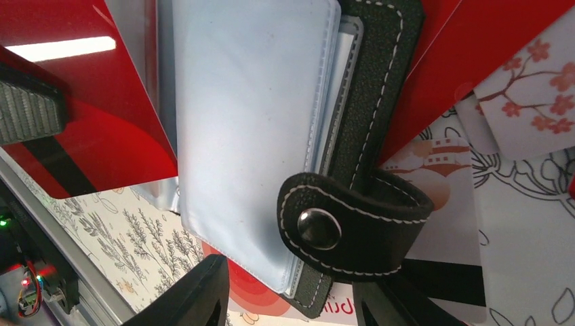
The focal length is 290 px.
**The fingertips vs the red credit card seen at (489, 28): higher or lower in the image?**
lower

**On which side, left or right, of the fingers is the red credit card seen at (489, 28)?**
right

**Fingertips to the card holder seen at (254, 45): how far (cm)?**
approximately 6.9 cm

